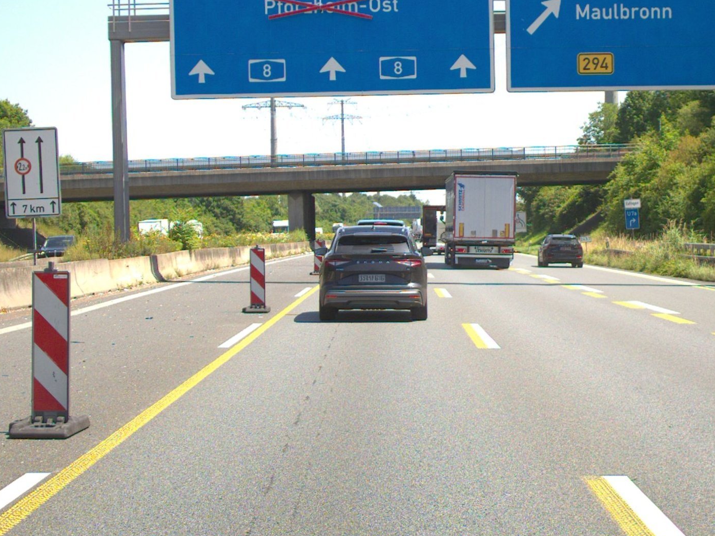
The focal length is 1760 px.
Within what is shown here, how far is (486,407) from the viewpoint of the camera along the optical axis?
50.2 ft

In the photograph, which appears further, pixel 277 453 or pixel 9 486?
pixel 277 453

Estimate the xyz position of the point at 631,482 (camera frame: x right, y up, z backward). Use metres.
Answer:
(1.67, -1.30, -10.66)

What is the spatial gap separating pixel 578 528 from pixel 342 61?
42023mm

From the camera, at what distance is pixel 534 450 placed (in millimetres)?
12306

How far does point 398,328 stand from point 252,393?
10529 mm

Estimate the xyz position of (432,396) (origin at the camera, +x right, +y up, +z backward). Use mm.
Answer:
(689, -1184, -16216)

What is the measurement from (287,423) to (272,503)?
13.6 feet

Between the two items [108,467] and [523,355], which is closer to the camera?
[108,467]

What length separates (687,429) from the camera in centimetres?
1385

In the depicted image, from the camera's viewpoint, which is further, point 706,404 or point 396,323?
point 396,323

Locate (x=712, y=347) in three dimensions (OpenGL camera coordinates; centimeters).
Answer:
(483, -107, -2380)

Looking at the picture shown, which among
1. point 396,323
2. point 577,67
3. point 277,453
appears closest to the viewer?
point 277,453

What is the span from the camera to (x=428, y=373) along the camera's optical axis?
18.9 m

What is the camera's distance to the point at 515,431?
1345 centimetres

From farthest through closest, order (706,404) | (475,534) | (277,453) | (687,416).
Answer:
(706,404) > (687,416) > (277,453) > (475,534)

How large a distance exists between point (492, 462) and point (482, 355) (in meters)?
9.86

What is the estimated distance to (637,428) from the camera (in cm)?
1386

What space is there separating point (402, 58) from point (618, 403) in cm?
3533

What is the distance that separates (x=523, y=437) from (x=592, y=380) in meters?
5.51

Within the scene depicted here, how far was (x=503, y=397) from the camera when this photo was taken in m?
16.3

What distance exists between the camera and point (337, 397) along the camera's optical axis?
1612cm

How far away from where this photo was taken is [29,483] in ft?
34.7
